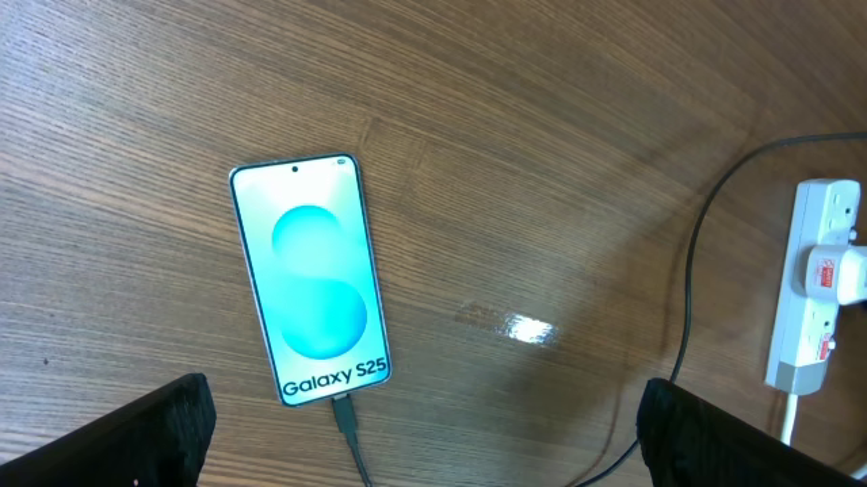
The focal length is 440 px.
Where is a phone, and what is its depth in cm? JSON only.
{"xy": [300, 196], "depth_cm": 24.7}
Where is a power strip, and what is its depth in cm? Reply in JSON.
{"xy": [829, 196], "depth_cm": 38.2}
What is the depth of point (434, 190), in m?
0.283
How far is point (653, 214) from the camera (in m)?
0.348
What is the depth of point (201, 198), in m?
0.238
